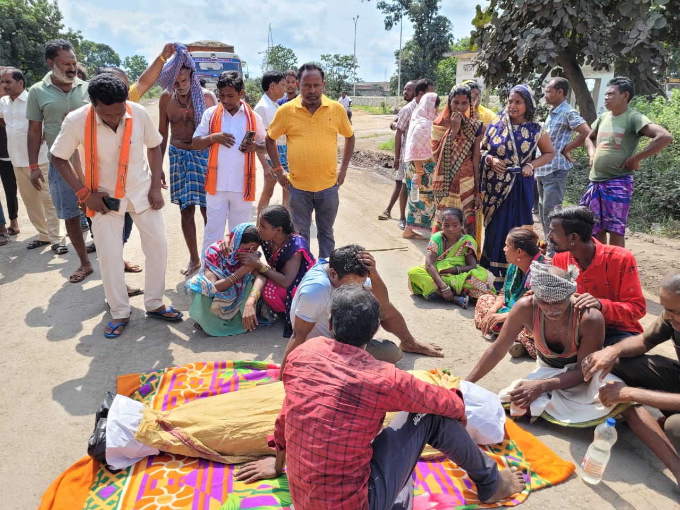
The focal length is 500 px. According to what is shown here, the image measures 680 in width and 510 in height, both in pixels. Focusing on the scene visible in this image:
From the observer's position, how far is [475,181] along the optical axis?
527 cm

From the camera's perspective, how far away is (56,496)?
2.39 m

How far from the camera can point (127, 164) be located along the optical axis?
3887 millimetres

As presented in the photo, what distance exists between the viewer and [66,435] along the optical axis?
2.91m

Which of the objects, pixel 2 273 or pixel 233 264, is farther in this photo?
pixel 2 273

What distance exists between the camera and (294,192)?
484cm

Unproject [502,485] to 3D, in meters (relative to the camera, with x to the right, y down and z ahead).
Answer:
(0.78, 1.11, 2.39)

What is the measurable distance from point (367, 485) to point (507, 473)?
925 millimetres

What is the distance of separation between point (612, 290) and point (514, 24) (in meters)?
6.58

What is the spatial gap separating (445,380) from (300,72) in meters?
2.96

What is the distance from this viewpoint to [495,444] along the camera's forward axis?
2.79m

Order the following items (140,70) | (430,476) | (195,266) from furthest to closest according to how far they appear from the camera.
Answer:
(140,70)
(195,266)
(430,476)

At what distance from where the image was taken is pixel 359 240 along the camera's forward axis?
21.1 ft

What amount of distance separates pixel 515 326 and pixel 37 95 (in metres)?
4.90

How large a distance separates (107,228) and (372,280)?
2244mm

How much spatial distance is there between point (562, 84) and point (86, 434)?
5.47 m

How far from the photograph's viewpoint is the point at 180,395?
3.18 metres

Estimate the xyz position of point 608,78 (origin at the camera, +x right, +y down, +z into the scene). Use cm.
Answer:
(732, -480, 1352)

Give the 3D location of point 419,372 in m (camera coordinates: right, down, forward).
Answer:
(0.51, 0.75, 3.17)

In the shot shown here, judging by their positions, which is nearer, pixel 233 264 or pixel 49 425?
pixel 49 425

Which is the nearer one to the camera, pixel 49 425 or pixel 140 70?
pixel 49 425

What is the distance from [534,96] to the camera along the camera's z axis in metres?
10.7

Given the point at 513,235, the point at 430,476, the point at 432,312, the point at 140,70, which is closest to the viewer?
the point at 430,476
